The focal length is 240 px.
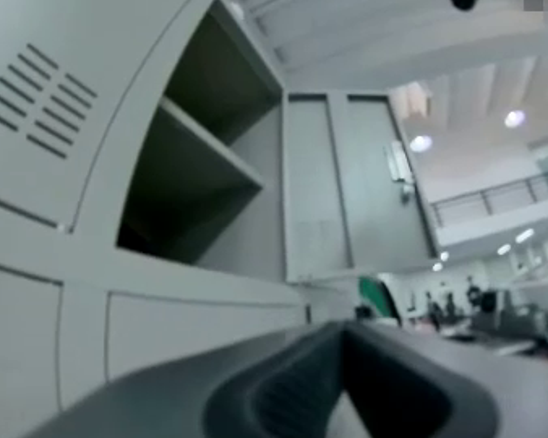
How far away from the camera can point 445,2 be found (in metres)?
0.918

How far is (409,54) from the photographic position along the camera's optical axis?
3.711 feet

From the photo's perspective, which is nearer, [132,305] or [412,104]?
[132,305]

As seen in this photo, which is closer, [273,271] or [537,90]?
[273,271]

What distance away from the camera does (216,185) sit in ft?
1.550

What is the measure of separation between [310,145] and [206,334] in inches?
14.92

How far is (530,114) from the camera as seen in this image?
3.615m

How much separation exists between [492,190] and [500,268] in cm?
239.0

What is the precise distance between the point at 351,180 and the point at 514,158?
23.472 feet

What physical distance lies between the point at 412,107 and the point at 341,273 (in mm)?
5623

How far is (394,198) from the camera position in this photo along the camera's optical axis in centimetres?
40.3

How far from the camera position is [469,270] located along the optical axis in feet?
18.007

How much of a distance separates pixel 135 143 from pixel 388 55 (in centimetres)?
160.3

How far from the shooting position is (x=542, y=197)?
3835 mm

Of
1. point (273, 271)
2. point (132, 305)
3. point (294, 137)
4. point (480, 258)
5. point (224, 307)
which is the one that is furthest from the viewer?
point (480, 258)

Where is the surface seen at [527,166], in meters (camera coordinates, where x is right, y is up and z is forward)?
(6.307, 1.280, 3.972)

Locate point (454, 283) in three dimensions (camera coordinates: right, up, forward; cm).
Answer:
(491.3, -192.2, 551.5)

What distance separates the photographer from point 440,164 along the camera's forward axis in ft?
17.528

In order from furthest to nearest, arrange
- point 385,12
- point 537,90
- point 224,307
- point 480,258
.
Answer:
point 480,258 > point 537,90 > point 385,12 > point 224,307

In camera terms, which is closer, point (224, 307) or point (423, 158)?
point (224, 307)

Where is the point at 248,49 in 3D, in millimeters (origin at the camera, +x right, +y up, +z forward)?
(-63, 324, 421)

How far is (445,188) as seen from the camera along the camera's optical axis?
5.272 metres

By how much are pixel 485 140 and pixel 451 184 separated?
1.531 meters
